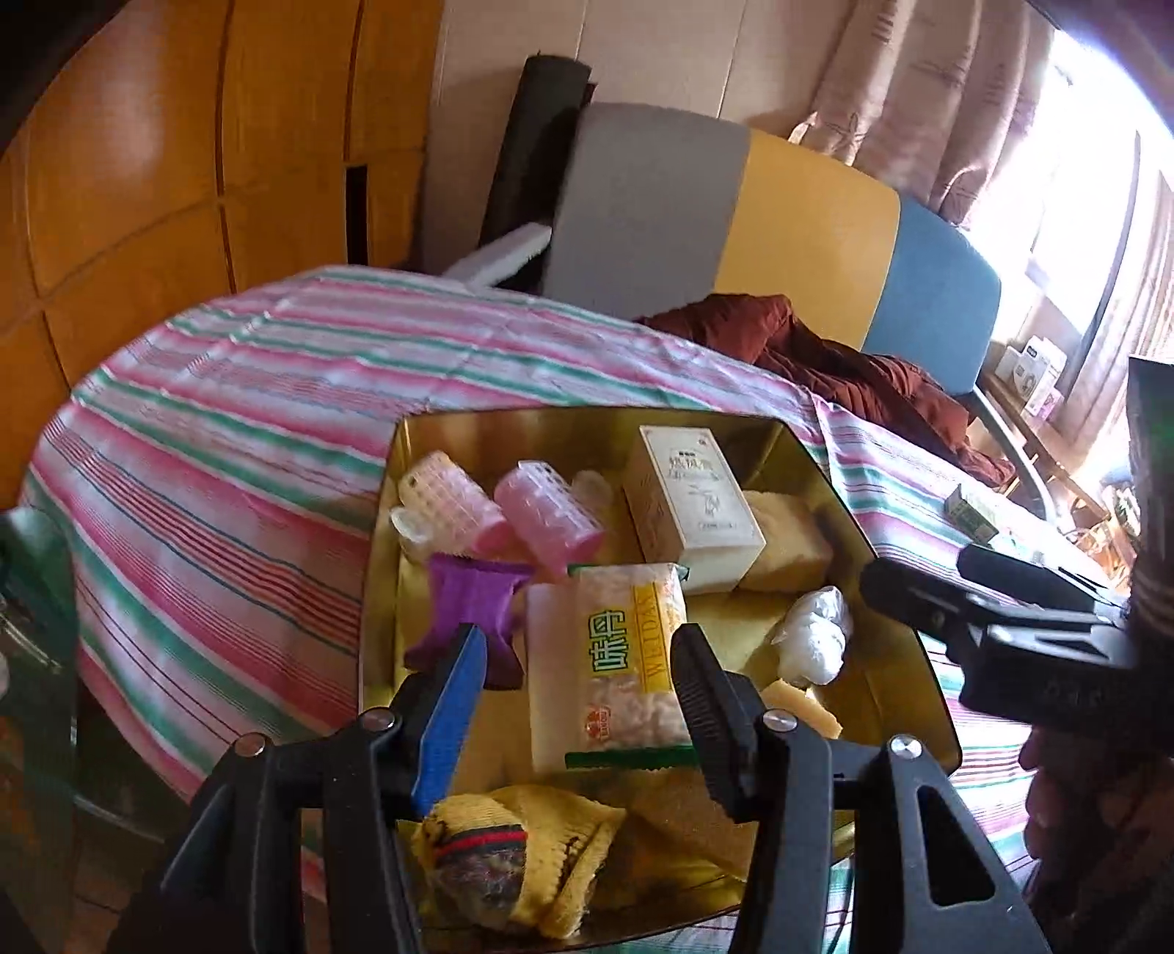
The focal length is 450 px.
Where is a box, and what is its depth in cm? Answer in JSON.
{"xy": [690, 511], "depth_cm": 23.4}
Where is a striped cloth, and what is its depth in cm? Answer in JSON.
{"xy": [210, 472], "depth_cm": 26.8}
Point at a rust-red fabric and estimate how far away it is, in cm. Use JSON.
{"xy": [890, 392], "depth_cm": 52.9}
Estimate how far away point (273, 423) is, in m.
0.314
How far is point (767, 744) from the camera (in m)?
0.071
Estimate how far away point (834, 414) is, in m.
0.464
